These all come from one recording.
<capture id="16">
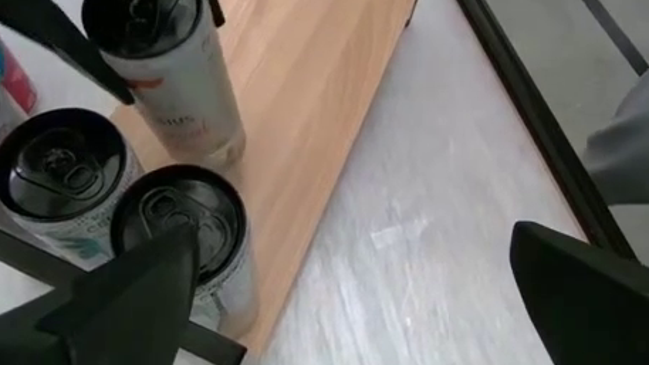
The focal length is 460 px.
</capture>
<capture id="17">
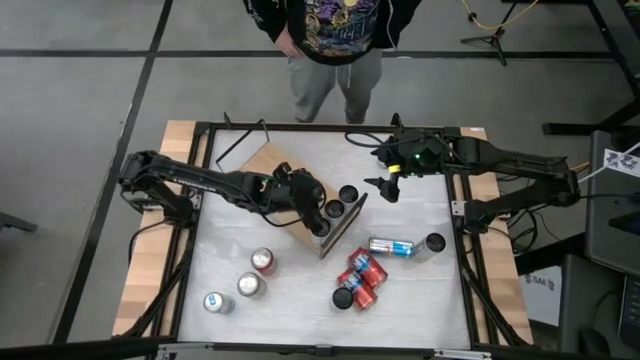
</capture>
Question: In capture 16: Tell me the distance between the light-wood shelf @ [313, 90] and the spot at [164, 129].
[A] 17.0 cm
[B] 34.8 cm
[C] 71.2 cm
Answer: A

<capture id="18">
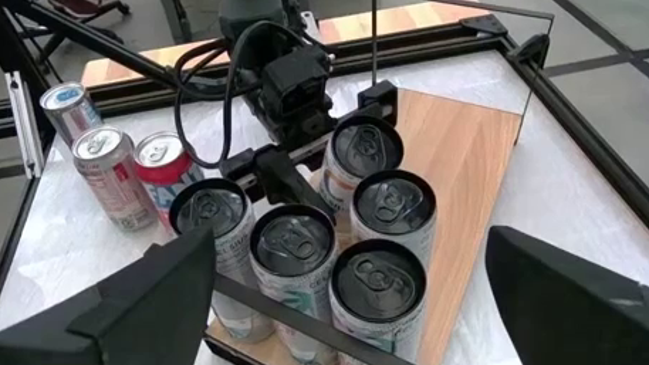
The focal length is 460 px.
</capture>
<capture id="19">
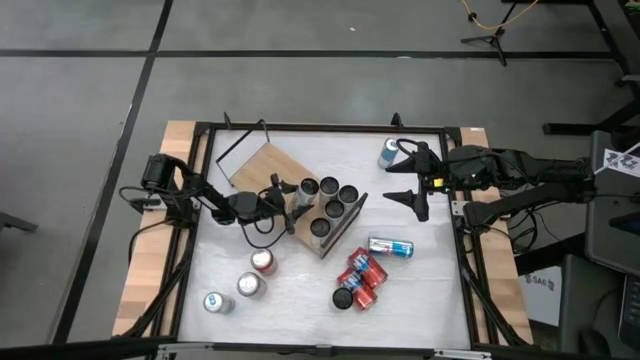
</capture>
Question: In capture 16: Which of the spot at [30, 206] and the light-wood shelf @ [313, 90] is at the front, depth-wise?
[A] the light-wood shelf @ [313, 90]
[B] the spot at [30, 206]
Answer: B

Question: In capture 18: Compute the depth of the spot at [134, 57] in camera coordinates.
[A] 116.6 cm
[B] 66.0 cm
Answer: B

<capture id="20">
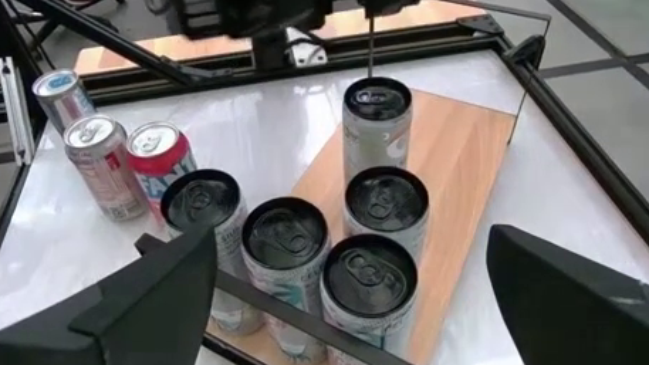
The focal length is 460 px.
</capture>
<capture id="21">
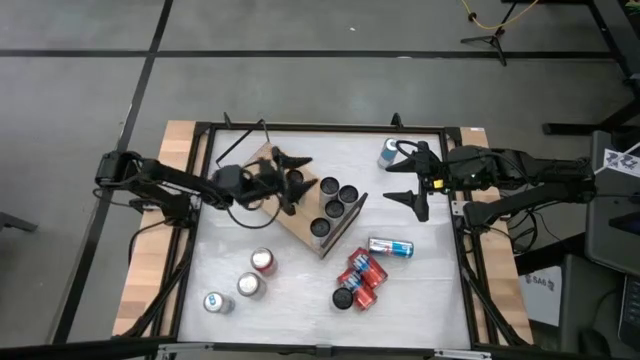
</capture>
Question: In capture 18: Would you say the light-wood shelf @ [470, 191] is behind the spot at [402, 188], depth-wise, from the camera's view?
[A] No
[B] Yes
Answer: B

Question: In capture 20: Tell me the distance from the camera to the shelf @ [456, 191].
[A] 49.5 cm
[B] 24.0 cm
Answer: A

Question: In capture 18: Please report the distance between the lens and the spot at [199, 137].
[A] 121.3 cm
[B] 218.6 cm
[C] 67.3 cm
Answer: C

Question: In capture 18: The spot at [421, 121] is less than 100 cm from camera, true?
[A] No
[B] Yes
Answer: B

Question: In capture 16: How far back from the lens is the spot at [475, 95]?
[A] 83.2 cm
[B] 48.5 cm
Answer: B

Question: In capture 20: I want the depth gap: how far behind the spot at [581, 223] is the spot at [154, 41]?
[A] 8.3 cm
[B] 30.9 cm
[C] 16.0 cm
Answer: B

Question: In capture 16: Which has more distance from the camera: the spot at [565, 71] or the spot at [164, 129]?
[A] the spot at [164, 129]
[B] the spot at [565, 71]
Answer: B

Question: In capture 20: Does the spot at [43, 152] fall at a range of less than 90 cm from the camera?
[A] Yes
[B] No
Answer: A

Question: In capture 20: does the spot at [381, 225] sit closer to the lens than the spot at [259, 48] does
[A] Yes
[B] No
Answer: A

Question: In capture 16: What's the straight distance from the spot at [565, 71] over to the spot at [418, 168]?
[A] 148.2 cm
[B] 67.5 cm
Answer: A

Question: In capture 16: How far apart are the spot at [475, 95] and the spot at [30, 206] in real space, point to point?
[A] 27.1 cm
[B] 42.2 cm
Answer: B

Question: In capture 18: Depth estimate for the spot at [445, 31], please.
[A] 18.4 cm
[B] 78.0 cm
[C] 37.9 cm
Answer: B

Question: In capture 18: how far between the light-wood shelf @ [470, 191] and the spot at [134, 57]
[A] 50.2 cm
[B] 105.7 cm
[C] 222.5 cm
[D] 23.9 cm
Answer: A

